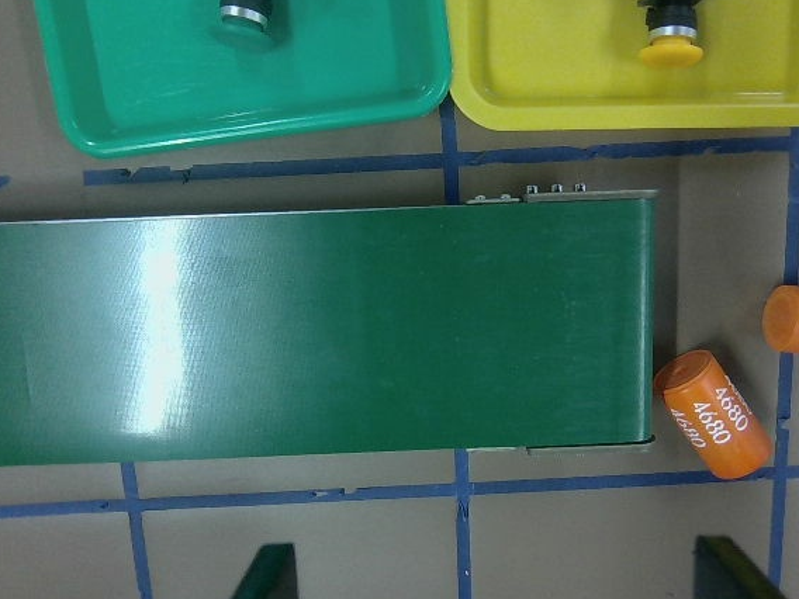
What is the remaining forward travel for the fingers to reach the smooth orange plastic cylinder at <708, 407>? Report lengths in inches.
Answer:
Something like 10.6 in.
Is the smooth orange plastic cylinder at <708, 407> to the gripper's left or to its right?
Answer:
Right, I think.
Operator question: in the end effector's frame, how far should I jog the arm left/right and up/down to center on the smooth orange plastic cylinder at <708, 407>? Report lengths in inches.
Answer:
Move 6.4 in to the right and 1.2 in down.
